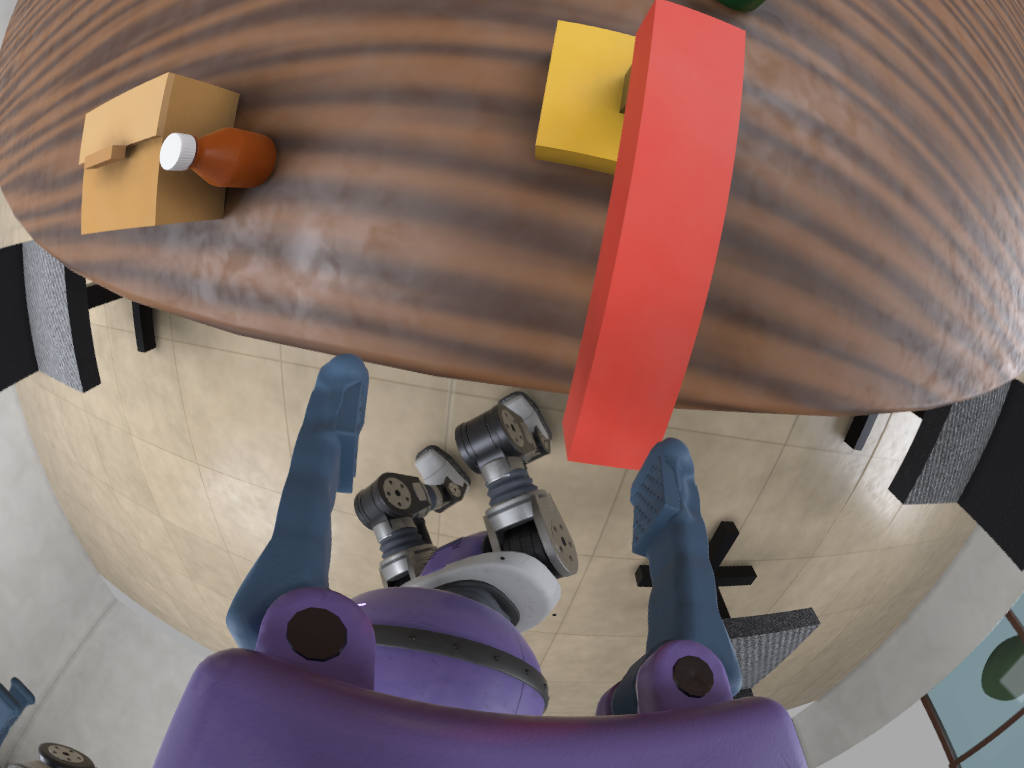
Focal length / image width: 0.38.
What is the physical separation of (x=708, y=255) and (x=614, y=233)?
42 mm

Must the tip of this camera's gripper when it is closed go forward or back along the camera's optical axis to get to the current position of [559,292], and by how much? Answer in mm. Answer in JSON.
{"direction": "forward", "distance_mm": 167}

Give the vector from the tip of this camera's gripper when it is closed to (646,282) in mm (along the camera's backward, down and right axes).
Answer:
(-17, -59, 57)

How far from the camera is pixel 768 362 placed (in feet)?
1.025

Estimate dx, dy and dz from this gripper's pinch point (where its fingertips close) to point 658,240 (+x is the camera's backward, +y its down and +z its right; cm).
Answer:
(-1.0, -7.6, 6.1)

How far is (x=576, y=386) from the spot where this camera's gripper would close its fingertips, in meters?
0.072

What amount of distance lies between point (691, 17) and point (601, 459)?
0.709 feet

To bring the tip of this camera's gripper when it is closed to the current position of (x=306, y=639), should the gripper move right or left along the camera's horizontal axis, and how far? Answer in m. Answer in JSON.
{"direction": "left", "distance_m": 0.029}

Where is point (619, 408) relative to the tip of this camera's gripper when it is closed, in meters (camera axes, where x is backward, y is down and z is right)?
(-0.039, -0.006, 0.050)

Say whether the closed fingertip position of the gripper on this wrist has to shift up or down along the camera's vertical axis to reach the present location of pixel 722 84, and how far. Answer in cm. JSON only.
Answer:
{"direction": "up", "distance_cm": 14.5}

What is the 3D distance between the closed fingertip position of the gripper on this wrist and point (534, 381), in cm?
20.1

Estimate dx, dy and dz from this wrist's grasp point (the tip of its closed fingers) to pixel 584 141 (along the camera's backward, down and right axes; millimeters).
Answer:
(-79, -173, 47)

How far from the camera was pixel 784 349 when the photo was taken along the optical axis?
1.005 feet

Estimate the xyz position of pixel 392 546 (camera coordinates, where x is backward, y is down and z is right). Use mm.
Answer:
(-839, 386, -284)

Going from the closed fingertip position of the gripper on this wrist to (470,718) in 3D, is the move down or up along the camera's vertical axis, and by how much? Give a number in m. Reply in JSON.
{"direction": "down", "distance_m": 0.021}

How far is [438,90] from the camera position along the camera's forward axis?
24.3 cm

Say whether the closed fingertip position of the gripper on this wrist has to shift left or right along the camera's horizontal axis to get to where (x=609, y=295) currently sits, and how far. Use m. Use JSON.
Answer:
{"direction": "right", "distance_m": 0.041}

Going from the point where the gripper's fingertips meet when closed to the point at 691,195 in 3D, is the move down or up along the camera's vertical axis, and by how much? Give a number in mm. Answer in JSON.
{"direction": "up", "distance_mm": 95}

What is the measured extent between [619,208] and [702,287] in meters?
0.049

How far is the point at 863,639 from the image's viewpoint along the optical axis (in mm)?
1892
